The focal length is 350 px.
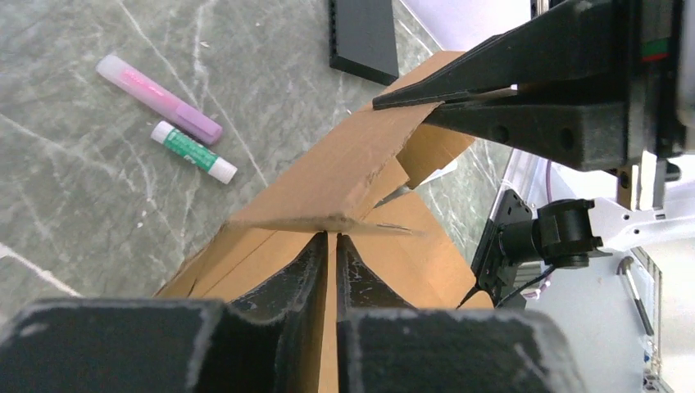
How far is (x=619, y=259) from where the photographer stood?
76.8cm

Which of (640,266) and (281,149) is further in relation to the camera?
(640,266)

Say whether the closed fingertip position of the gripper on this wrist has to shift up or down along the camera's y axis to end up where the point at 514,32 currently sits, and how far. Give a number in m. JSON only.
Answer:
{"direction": "up", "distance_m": 0.077}

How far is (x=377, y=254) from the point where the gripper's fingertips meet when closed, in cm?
29.0

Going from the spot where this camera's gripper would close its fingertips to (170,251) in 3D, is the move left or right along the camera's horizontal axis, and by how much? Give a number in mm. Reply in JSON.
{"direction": "left", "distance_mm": 153}

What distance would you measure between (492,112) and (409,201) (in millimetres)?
324

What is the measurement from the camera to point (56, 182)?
11.24 inches

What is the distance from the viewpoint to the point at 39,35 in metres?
0.305

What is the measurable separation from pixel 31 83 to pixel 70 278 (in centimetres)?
16.7

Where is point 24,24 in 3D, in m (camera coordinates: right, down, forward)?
(-0.277, -0.150, 0.302)

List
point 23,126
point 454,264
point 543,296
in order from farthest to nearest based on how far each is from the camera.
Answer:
point 543,296 → point 454,264 → point 23,126

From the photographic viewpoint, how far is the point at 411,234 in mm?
460

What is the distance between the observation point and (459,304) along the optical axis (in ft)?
1.562

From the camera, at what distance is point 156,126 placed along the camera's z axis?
1.054 feet

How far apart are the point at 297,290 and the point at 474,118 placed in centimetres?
11.0

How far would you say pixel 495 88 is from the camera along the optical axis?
5.48 inches

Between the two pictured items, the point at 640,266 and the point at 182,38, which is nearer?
the point at 182,38

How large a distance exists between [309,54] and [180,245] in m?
0.287

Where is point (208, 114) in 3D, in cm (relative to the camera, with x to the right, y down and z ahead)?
(-14.4, -8.8, 36.7)

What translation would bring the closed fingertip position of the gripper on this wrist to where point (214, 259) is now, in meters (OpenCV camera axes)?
(-0.119, 0.040, 0.184)

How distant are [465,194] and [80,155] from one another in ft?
1.589

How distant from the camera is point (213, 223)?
0.342 meters

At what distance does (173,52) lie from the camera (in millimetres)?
364

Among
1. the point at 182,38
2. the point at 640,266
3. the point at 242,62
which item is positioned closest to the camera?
the point at 182,38

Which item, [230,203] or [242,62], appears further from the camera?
[242,62]

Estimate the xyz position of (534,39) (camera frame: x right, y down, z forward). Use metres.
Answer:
(0.063, -0.054, 0.118)

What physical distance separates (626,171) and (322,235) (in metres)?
0.109
